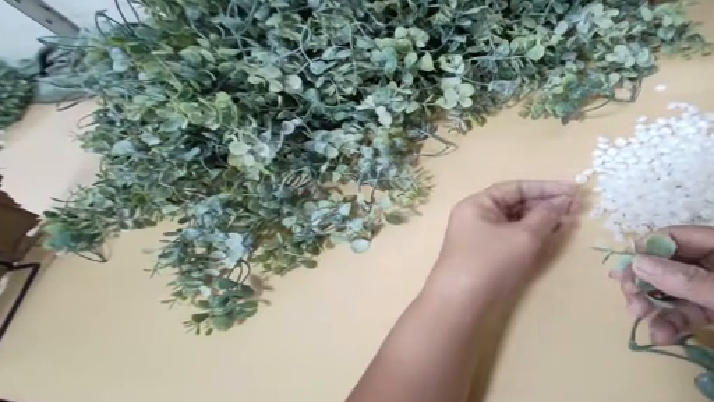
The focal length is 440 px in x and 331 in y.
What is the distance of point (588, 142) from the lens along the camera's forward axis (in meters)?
0.32

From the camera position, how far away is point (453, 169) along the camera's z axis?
0.37 m

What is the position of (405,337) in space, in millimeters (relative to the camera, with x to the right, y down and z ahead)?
(26, 92, 229)

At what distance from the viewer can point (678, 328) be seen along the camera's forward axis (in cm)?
19.0

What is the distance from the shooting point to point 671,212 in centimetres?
24.8

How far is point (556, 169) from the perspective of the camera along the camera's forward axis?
318 mm

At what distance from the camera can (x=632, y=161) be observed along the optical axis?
0.937ft

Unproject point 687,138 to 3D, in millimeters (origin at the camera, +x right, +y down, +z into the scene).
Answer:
(241, -60, 274)

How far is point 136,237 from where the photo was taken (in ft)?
1.83

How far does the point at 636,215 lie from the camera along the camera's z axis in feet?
0.86

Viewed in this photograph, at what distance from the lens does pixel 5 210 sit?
619mm

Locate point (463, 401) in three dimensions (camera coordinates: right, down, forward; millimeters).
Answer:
(57, 140, 233)
